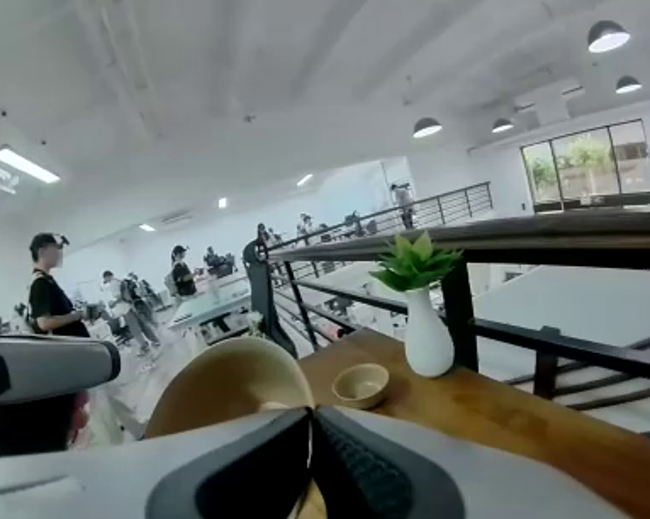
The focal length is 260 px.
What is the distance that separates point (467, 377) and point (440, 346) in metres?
0.092

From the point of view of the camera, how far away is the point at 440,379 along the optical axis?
1.687 ft

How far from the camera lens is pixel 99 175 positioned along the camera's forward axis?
11.513ft

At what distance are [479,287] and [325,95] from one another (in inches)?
284.81

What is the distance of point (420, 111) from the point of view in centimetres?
572.8

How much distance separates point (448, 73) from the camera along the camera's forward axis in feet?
14.745

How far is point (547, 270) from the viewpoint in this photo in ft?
5.452

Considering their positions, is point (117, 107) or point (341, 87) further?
point (341, 87)

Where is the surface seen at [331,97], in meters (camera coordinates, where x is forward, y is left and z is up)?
(4.825, -0.158, 3.277)

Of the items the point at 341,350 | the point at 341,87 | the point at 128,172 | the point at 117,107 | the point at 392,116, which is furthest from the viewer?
the point at 392,116

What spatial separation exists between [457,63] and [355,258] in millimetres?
5564

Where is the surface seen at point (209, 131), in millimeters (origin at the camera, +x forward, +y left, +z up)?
(4200, 2042, 2337)

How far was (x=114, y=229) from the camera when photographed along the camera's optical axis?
3.900 m

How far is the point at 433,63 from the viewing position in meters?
4.152

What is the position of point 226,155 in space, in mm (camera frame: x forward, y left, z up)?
(4471, 1798, 1955)

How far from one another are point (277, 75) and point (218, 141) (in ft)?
5.123

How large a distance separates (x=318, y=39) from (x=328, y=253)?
3.721 m

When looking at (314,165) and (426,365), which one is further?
(314,165)

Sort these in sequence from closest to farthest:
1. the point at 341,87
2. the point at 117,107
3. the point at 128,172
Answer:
the point at 117,107 < the point at 128,172 < the point at 341,87

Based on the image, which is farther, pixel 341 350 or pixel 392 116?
pixel 392 116

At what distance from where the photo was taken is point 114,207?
3786 millimetres

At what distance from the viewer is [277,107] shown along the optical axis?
4544 millimetres

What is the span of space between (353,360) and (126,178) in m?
4.979
